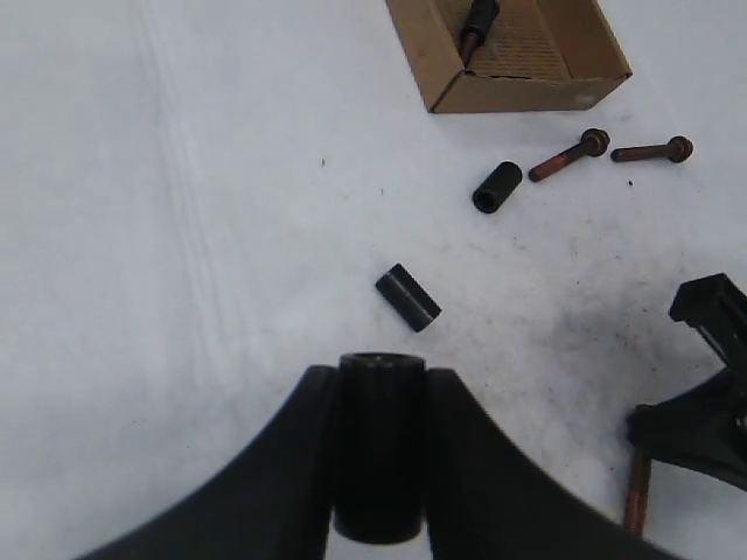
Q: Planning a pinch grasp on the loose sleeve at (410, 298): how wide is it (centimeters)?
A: About 1.7 centimeters, judging by the image.
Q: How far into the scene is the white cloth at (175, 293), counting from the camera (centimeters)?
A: Roughly 26.0 centimeters from the viewpoint.
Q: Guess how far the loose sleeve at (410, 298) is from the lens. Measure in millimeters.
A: Estimated at 289 millimeters.
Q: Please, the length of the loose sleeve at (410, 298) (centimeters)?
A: Roughly 3.4 centimeters.
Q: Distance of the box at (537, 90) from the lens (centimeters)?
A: It's about 38.2 centimeters away.
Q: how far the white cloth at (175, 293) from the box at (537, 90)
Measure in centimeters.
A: ~26.4 centimeters
